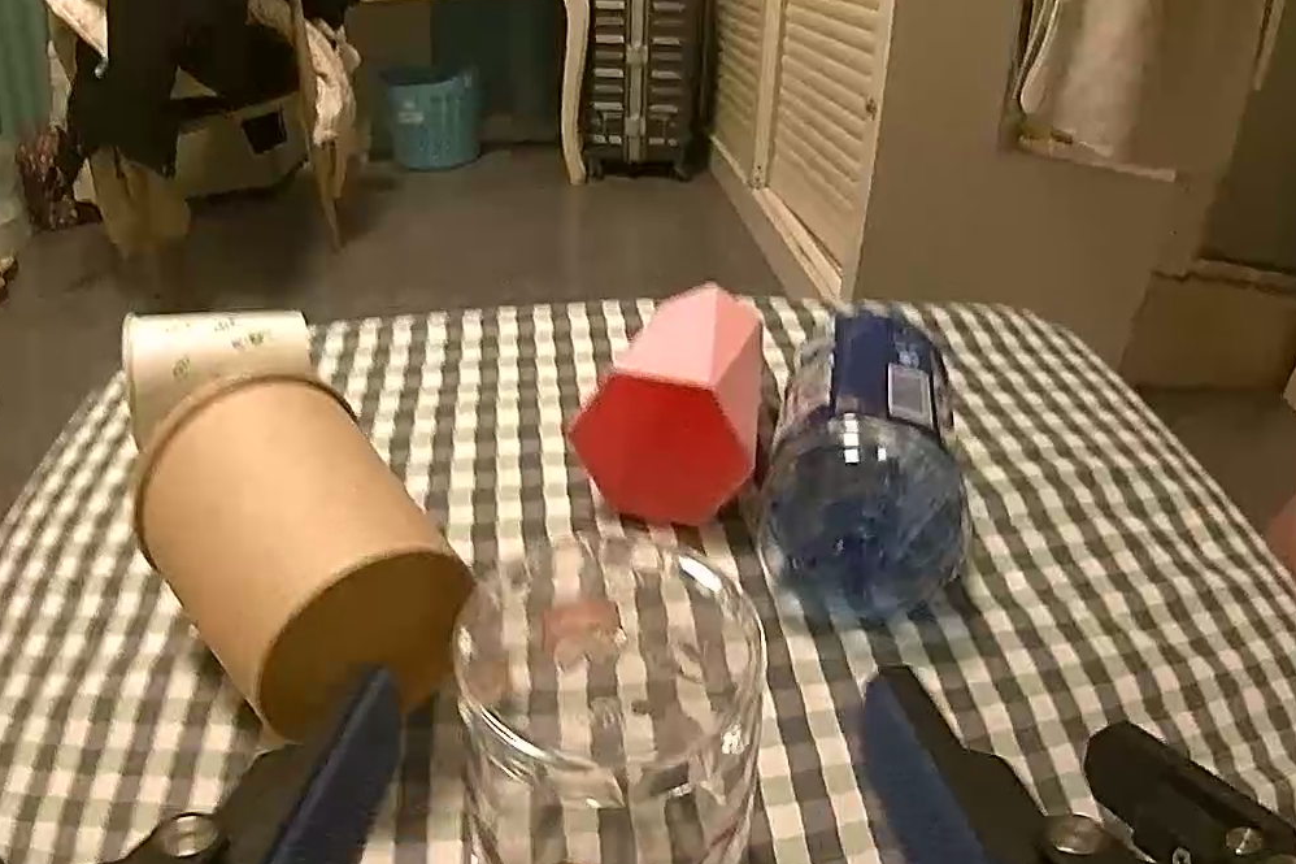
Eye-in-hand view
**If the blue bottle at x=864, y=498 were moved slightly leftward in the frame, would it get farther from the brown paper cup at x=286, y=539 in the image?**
No.

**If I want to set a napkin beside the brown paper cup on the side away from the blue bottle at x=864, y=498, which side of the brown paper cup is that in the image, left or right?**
Left.

